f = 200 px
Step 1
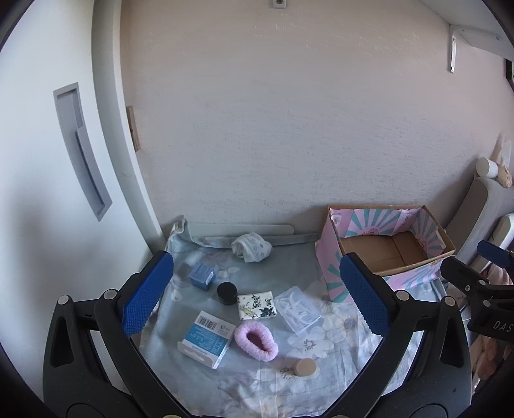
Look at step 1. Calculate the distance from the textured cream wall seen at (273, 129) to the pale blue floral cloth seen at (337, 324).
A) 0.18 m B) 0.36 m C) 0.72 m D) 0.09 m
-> B
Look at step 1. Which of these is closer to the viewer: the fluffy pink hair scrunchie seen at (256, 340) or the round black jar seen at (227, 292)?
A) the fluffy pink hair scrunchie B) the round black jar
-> A
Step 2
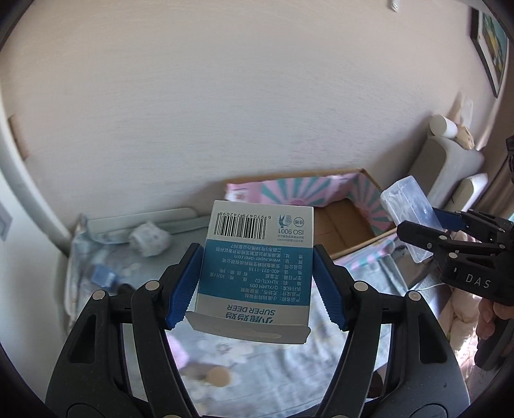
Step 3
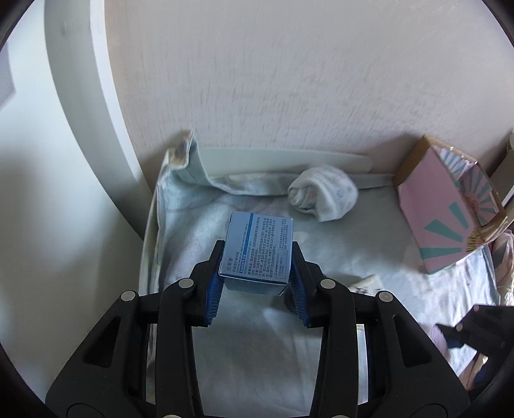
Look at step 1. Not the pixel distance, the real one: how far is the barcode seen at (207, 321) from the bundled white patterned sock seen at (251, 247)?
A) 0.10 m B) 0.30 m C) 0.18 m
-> C
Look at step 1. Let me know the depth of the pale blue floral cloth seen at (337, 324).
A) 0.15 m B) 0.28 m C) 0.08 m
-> B
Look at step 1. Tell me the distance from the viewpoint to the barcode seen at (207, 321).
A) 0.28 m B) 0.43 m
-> A
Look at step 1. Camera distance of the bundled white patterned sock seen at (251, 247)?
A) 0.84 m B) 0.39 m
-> B
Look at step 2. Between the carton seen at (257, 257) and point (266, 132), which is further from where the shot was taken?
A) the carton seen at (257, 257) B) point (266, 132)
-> B
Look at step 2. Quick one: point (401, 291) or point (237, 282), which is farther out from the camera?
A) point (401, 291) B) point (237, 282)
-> A
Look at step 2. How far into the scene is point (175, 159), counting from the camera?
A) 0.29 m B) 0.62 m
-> A
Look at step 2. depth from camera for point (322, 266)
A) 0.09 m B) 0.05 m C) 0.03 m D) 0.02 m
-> A
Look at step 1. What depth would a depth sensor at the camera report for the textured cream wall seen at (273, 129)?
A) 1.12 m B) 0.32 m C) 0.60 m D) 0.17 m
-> B
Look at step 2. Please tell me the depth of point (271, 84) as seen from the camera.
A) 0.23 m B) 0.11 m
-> A
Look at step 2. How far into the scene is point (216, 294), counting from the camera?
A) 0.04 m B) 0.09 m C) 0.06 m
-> B
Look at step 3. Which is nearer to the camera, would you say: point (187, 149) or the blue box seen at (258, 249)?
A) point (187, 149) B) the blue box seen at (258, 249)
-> B
